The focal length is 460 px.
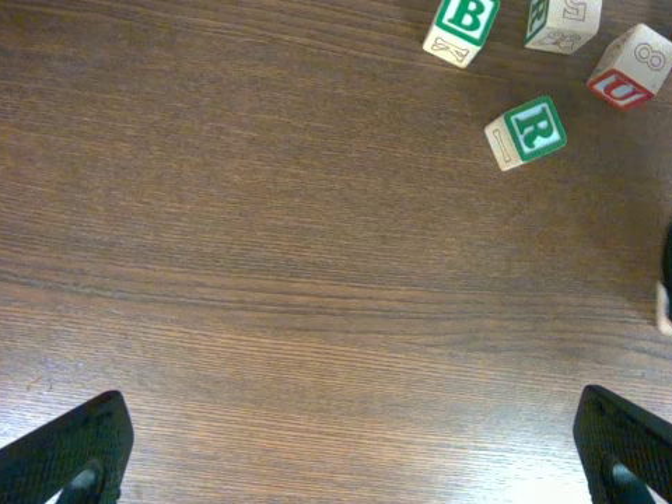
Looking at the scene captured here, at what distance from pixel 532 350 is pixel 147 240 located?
24.6 centimetres

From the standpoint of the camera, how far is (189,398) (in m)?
0.28

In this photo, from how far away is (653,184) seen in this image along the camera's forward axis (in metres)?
0.28

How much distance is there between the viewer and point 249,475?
279 millimetres

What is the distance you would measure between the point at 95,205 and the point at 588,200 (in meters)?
0.30

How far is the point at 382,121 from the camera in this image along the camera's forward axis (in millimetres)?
277

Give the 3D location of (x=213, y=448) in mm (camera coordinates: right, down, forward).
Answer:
(-74, 119, 278)

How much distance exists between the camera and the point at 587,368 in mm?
281

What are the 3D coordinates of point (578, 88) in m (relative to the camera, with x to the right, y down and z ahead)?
(0.153, -0.103, 0.278)

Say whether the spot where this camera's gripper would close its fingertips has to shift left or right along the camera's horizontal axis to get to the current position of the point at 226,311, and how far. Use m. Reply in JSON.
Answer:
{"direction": "left", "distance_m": 0.069}

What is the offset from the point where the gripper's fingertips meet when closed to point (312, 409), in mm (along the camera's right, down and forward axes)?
(-17, 62, 183)

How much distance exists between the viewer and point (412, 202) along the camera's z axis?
27.8 cm

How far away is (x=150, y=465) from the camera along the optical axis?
27.7cm

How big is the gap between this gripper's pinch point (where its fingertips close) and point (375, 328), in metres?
0.18

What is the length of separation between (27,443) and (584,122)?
1.023ft

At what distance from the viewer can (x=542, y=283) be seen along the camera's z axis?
27.9 cm

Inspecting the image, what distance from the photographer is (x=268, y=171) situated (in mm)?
276

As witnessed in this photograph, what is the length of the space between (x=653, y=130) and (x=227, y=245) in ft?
0.91

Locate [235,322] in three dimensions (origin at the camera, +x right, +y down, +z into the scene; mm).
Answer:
(-60, 43, 277)

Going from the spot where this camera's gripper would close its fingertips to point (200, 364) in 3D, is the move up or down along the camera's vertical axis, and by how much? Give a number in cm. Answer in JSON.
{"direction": "down", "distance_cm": 3.4}

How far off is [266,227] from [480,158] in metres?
0.14

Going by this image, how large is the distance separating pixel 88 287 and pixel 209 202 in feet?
0.29
